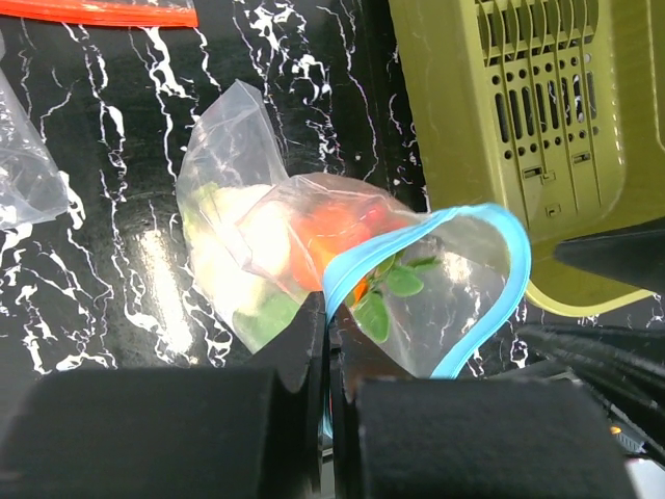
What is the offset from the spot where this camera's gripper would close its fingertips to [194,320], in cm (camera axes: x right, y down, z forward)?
(-13.7, 4.8, 25.5)

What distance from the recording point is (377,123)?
413 millimetres

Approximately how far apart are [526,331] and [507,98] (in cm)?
31.1

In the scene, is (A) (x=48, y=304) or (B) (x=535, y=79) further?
(B) (x=535, y=79)

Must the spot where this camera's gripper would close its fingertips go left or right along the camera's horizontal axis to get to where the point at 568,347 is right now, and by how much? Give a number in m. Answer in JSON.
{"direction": "right", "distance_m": 0.108}

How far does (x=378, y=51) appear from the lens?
0.401 meters

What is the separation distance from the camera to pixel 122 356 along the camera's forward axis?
0.394m

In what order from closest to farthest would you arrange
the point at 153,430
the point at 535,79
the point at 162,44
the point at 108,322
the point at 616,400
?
the point at 153,430, the point at 616,400, the point at 162,44, the point at 108,322, the point at 535,79

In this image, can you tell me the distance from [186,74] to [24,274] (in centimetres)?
23.4

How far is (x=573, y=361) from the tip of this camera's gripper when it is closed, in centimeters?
12.3

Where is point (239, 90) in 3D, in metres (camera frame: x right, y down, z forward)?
(-0.088, -0.151, 0.376)

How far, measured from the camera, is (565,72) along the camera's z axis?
0.426 meters

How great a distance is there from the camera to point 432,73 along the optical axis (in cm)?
31.9

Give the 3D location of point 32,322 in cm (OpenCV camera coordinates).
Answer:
(-28.0, 6.4, 37.2)

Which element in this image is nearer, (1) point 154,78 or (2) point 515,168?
(1) point 154,78

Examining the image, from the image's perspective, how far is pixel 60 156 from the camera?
355mm

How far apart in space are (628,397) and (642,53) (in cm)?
39.4

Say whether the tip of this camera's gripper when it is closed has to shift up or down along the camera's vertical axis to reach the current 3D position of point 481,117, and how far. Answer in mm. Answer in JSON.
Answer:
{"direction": "up", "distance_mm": 107}

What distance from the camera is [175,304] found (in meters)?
0.397

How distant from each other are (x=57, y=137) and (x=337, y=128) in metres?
0.253

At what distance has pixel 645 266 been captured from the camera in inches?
7.66

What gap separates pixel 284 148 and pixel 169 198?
4.66 inches

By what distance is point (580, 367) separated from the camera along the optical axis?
18.6cm

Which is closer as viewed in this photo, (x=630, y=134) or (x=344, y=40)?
(x=344, y=40)

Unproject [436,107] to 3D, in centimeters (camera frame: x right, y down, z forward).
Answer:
(8.4, -11.9, 33.0)

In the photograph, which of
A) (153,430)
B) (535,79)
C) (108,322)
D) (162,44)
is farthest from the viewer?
(535,79)

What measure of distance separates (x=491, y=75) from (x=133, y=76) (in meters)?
0.345
